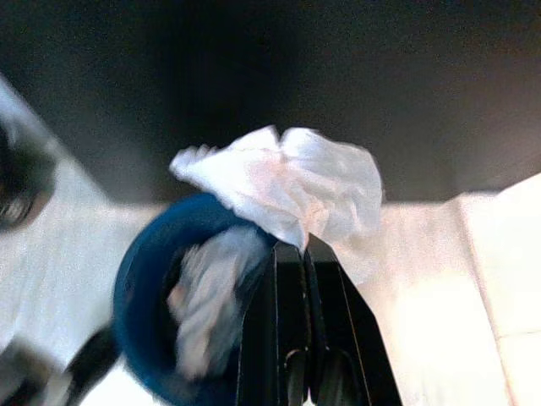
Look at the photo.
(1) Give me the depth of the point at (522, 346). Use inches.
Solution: about 30.0 inches
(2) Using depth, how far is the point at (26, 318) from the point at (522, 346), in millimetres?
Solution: about 1031 millimetres
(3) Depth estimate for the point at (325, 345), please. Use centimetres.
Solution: about 6.7 centimetres
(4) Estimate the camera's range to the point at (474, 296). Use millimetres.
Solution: about 786 millimetres
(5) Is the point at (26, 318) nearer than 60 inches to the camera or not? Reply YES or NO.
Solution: YES
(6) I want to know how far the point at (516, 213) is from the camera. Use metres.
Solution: about 0.881 metres
